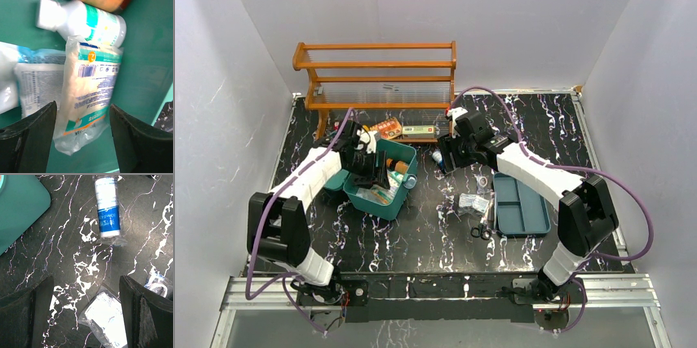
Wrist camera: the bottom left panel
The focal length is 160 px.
[request] Is the gripper currently to the right of the white gauze packet at 106,320, so that it must move left?
[reply] No
[request] Project the fingertip-to-blue-labelled bandage roll at 106,206 vector onto the approach axis: how long is it? Use cm. A rough figure will do. Don't use digits.
[reply] Twelve centimetres
[request] Tell me the distance from the camera to the white gauze packet at 106,320. Use cm. A rough figure will do. Don't use digits.
[reply] Twenty-six centimetres
[request] In which direction and by how much should the end effector translate sideways to align with the blue-labelled bandage roll at 106,206? Use cm. A rough figure will do. Don't use digits.
[reply] Right three centimetres
